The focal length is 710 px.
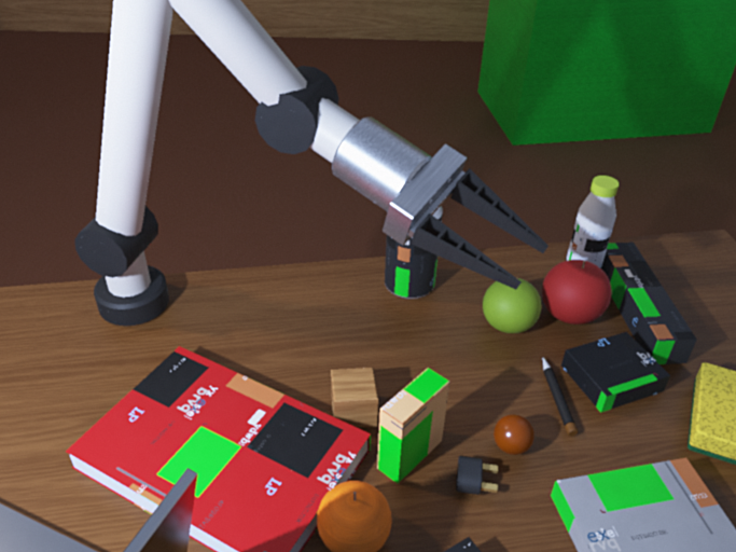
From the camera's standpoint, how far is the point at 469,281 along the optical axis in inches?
36.96

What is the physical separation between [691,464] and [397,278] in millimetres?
383

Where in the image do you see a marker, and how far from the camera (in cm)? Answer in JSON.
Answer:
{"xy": [559, 400], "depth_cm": 76.8}

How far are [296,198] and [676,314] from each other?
1.933m

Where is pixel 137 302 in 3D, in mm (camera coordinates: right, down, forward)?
(-277, 32, 839)

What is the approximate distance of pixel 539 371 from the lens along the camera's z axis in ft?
2.676

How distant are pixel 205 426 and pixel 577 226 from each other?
516mm

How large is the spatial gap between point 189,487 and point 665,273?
2.425 feet

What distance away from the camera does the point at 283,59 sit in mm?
686

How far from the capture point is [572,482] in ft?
2.203

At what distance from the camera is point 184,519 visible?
479 millimetres

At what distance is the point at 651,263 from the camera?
979 millimetres

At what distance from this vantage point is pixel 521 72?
9.265 feet

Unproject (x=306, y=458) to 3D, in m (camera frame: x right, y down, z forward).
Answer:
(-0.060, 0.177, 0.681)

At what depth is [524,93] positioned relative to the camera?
9.314 ft

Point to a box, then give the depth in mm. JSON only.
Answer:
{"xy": [412, 424], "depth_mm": 652}
